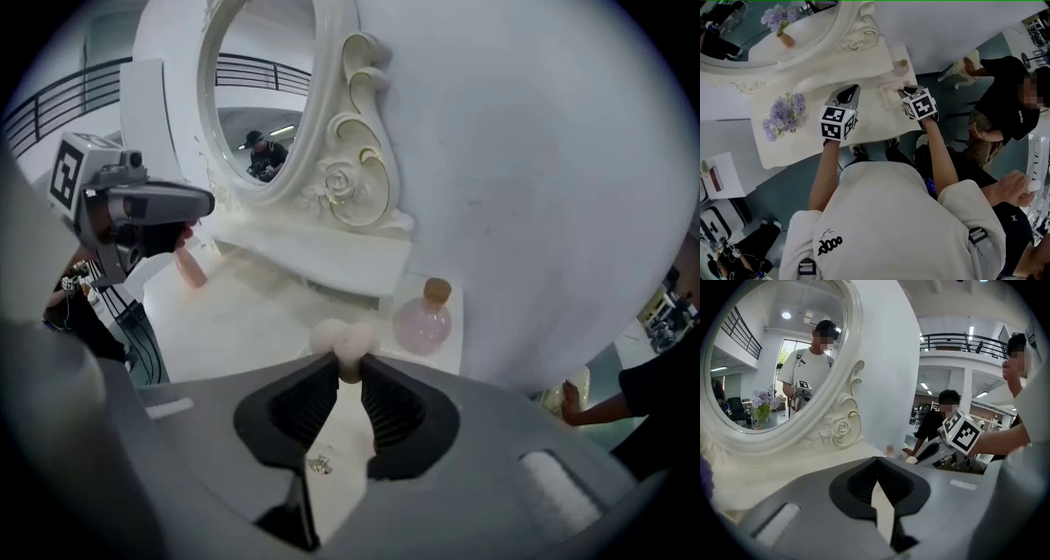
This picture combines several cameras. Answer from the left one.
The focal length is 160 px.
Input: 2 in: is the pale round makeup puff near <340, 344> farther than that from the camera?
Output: yes
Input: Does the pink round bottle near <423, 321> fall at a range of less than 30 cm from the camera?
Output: yes
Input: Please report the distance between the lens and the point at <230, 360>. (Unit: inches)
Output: about 8.9 in
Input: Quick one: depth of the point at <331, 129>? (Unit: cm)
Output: about 20.0 cm
